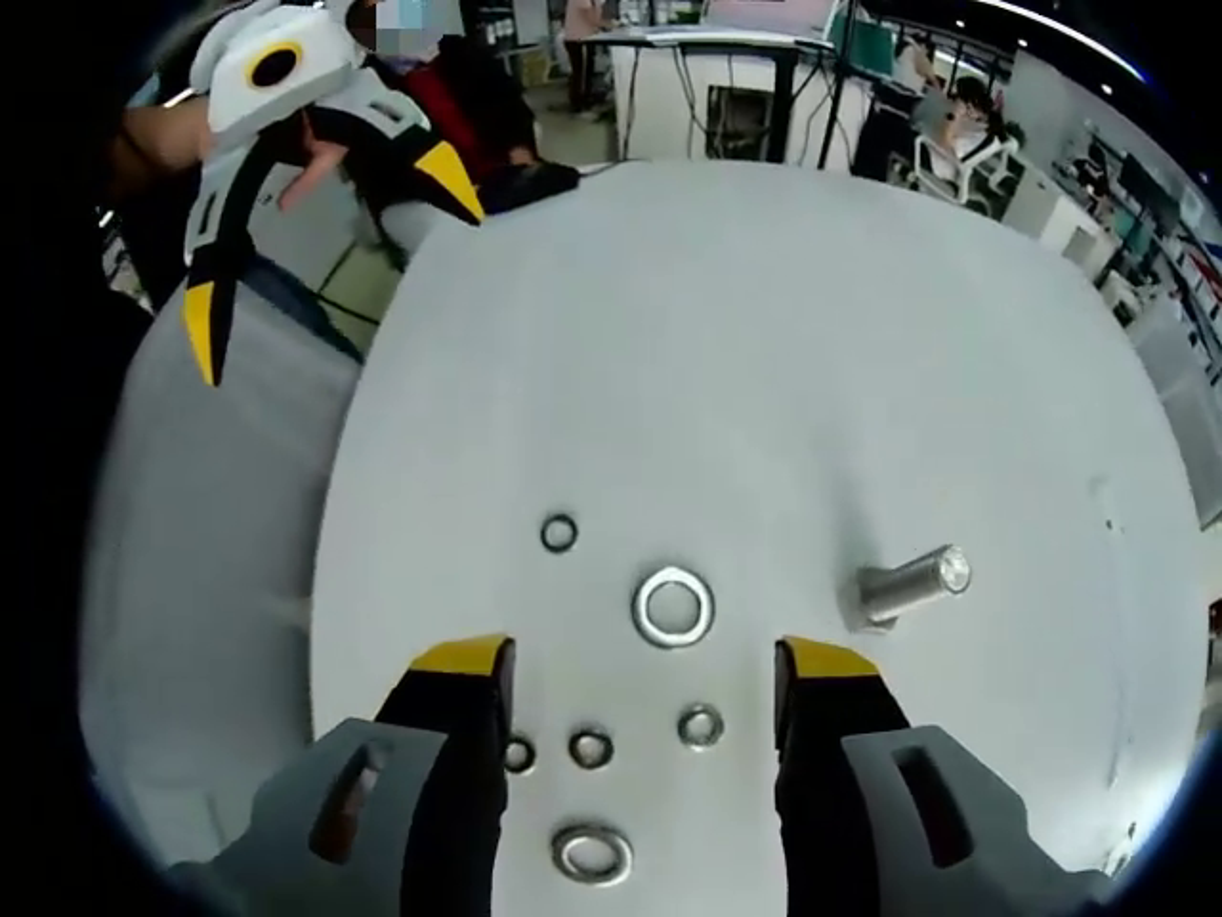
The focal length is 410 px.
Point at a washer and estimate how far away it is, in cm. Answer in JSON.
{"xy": [673, 574], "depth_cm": 16.8}
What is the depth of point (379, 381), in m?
0.234
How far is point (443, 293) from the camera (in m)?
0.269
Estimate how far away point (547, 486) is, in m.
0.191
